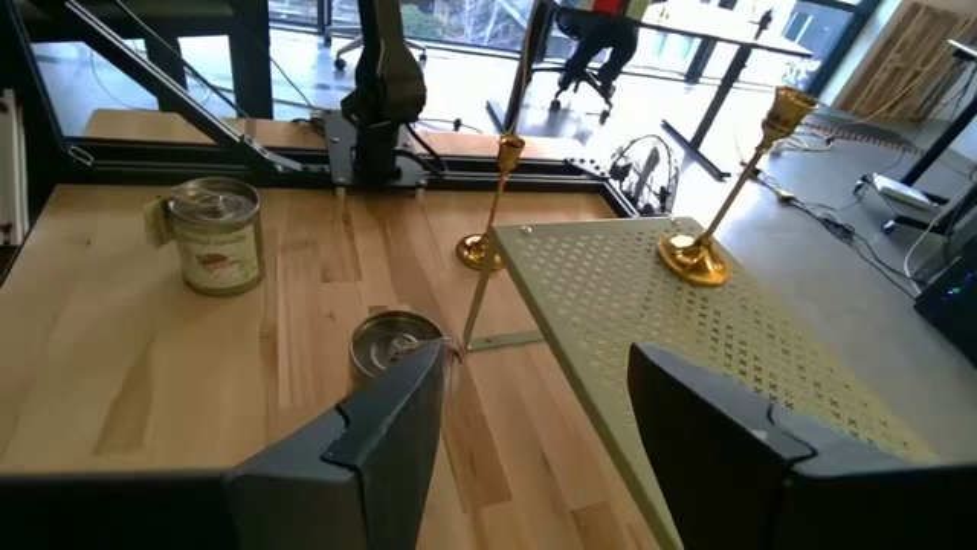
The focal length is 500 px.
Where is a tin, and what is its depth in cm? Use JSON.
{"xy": [216, 203], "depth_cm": 46.1}
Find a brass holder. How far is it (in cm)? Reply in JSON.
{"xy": [690, 257], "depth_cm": 43.1}
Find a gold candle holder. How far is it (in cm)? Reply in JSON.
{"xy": [469, 257], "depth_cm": 61.6}
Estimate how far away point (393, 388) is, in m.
0.080
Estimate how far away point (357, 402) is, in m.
0.075
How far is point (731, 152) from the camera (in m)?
3.400
